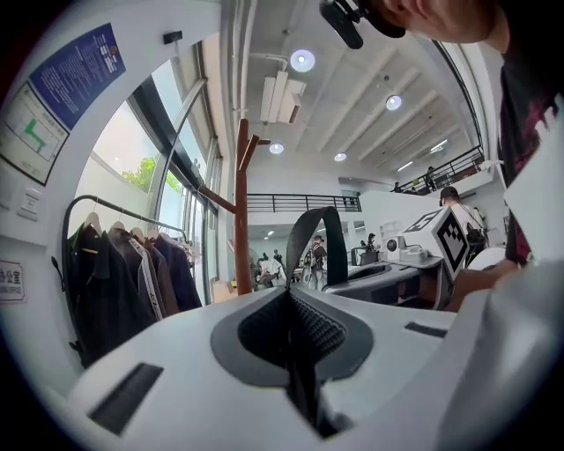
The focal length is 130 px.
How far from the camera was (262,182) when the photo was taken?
517.5 cm

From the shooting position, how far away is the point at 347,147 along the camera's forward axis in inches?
206.69

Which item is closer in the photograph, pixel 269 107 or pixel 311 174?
pixel 269 107

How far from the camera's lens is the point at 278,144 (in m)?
4.371

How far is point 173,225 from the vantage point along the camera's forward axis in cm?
148.1

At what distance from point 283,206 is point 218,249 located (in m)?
2.916

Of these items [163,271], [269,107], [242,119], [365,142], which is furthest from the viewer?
[365,142]

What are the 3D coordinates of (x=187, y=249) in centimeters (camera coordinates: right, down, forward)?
(-64.9, 17.3, 78.0)

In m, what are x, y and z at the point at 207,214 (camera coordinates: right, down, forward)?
(-1.714, -0.222, 2.777)

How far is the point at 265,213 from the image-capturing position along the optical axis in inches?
199.19

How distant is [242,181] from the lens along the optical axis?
0.304 m

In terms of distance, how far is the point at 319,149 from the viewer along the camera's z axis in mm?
5541

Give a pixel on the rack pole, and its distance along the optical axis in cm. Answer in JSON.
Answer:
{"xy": [241, 212], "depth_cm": 28.7}

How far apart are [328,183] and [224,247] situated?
5056 mm

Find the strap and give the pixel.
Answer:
(322, 236)

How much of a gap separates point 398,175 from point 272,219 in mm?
8593

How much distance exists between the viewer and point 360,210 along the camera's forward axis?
6.263 meters

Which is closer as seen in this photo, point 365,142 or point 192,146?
point 192,146

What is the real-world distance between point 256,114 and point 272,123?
2.420ft
